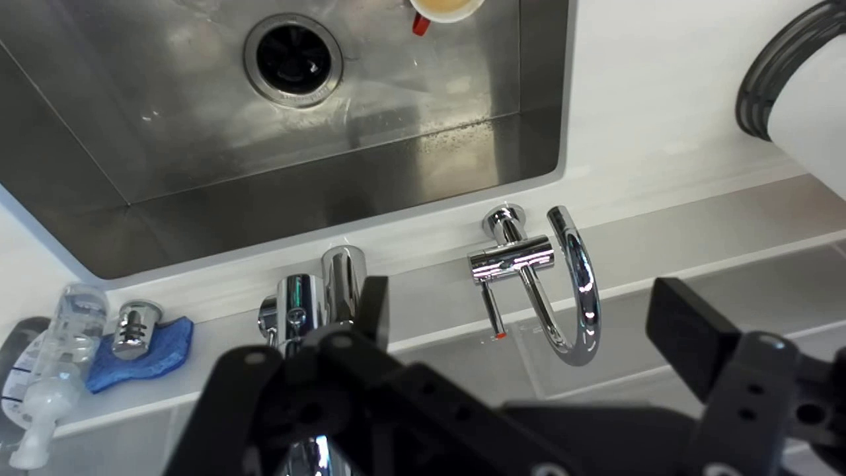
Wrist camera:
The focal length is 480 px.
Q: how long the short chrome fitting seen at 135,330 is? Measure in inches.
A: It comes to about 2.7 inches.
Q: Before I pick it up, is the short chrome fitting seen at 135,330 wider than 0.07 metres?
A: Nope.
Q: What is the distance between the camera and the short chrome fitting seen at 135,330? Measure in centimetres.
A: 55.5 centimetres, roughly.
